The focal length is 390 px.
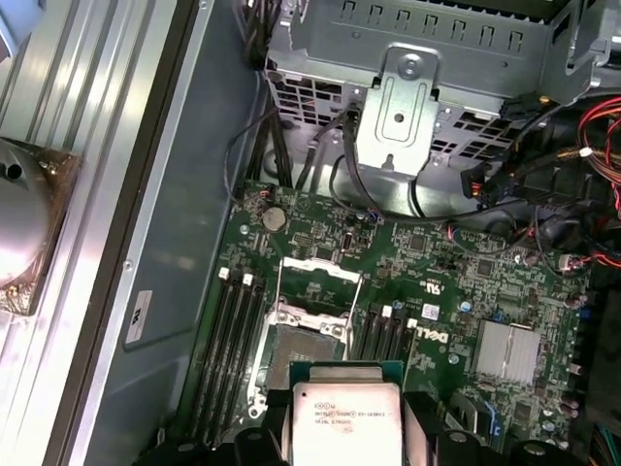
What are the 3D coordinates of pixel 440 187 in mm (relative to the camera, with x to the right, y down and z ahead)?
(115, -45, 341)

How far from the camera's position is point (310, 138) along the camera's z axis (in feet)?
1.166

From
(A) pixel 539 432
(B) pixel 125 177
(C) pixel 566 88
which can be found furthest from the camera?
(A) pixel 539 432

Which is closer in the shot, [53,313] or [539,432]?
[539,432]

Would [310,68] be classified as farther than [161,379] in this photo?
No

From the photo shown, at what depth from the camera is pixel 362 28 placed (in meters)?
0.260

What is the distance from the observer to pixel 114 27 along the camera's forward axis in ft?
1.273

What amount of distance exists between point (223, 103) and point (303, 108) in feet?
0.241

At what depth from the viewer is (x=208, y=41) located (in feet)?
0.678

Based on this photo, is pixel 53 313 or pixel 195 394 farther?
pixel 53 313

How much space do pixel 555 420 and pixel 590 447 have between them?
0.025 meters

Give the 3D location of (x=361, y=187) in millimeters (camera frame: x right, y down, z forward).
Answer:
(36, -36, 276)

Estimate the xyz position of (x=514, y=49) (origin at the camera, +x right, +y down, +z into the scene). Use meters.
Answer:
(0.135, -0.125, 0.251)

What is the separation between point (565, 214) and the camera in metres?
0.285

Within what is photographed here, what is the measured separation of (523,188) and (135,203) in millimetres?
239

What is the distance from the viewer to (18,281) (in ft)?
1.171

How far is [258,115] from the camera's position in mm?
343

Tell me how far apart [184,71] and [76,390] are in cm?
16.3

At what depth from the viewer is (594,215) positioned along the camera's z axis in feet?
0.885

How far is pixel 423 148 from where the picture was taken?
0.818 ft

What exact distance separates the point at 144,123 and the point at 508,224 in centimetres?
29.7

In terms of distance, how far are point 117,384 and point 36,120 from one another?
12.36 inches

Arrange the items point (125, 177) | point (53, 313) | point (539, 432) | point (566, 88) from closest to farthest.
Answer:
point (125, 177) < point (566, 88) < point (539, 432) < point (53, 313)
